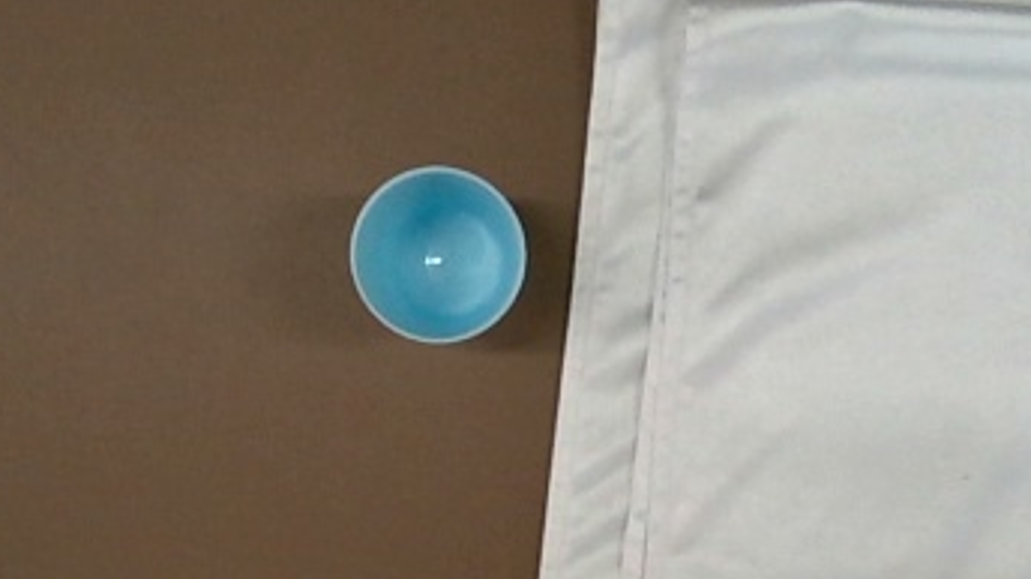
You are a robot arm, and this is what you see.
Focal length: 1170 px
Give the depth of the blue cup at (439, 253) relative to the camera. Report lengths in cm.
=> 58.6 centimetres or so.
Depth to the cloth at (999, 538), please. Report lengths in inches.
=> 23.5 inches from the camera.
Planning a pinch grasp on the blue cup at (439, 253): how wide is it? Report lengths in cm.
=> About 8.3 centimetres across.
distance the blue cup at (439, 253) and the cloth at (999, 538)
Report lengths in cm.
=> About 32.3 centimetres apart.
